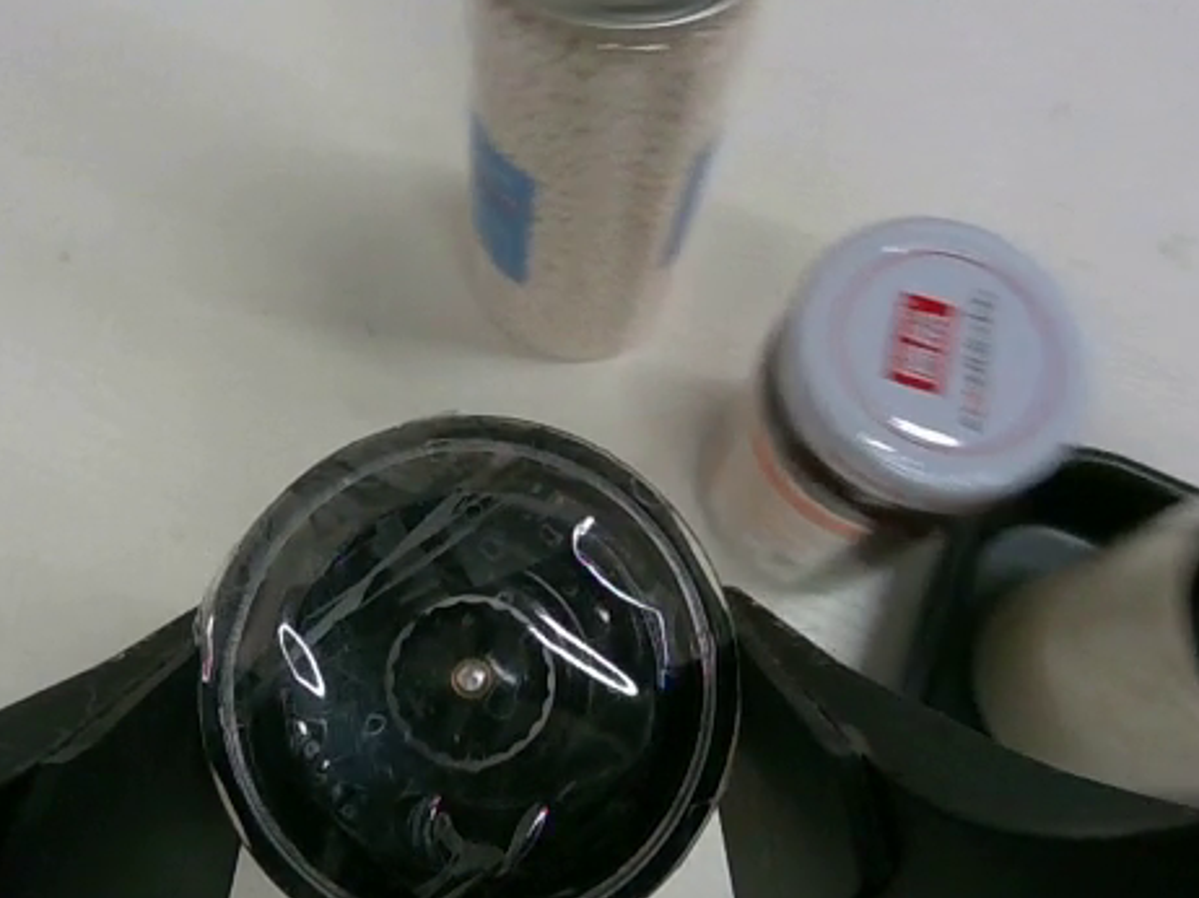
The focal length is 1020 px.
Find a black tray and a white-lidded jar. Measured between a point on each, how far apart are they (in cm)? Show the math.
Black tray: pixel (1096, 497), depth ~ 27.9 cm
White-lidded jar: pixel (917, 390), depth ~ 20.1 cm
Gap in the image plane ~ 8.4 cm
Depth gap = 27.9 - 20.1 = 7.8 cm
Distance = sqrt(gap in the image plane**2 + depth gap**2) = sqrt(8.4**2 + 7.8**2) = 11.5 cm
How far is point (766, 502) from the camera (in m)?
0.244
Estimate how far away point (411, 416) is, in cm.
29.8
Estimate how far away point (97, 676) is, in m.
0.106
